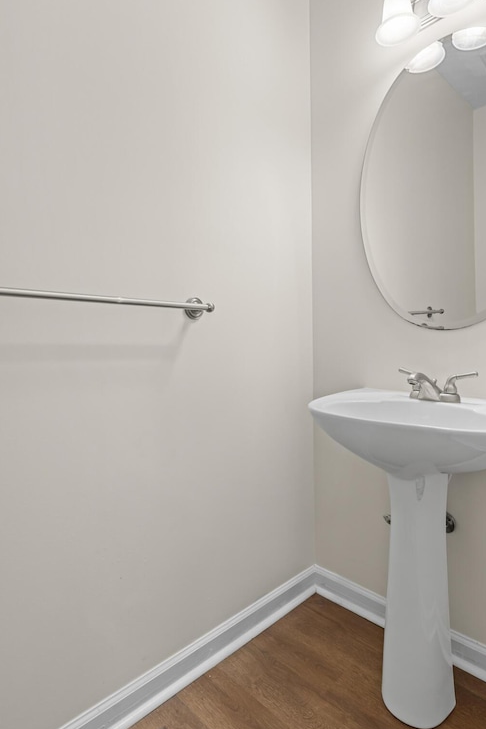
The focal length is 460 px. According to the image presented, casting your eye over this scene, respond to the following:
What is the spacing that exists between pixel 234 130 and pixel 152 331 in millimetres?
702

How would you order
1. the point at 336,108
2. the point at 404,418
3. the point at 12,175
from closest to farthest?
the point at 12,175
the point at 404,418
the point at 336,108

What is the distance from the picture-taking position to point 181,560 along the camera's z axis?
1.34m

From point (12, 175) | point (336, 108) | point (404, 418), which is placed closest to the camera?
point (12, 175)

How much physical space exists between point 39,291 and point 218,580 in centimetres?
100

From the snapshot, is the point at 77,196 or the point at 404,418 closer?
the point at 77,196

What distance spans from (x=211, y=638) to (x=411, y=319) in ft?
3.71

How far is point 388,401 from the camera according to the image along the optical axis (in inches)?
51.4

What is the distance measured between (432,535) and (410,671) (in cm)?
34

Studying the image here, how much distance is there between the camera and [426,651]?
118 centimetres

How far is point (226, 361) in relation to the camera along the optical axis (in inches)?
56.4

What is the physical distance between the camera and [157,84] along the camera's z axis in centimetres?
121

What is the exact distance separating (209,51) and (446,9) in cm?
67

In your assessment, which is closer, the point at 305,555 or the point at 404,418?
the point at 404,418

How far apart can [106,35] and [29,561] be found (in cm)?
125

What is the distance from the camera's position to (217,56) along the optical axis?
1352mm

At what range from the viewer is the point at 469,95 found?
126 cm

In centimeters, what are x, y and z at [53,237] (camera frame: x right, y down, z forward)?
(-43, -29, 104)

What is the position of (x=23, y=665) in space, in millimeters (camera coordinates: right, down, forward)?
(-473, 648, 1049)

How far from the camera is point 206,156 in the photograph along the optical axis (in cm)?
134

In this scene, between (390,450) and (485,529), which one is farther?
(485,529)

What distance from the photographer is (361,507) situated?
63.3 inches

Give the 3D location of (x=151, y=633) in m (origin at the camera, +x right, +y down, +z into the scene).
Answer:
(-0.24, 0.71, 1.28)
